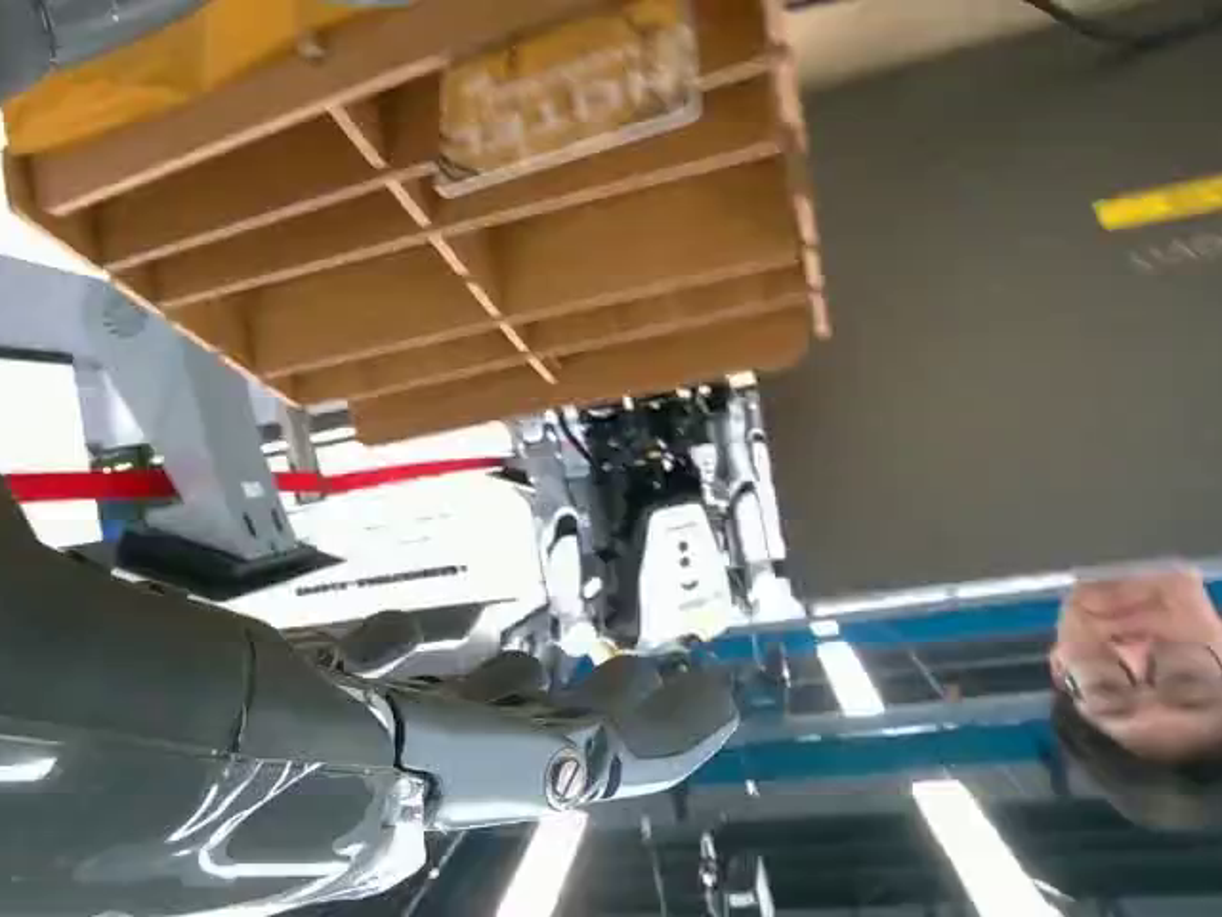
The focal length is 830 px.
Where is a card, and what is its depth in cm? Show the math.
Position in the image: (569, 90)
Opposite edges: (437, 130), (698, 49)
Apparent span = √((698 − 437)² + (130 − 49)²) = 273 px
Real span ≈ 5.5 cm
Distance = focal length × real span / apparent span = 830 × 5.5 / 273 = 16.7 cm
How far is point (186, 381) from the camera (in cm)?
144.0
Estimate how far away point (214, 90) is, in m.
0.207
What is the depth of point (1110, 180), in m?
0.321
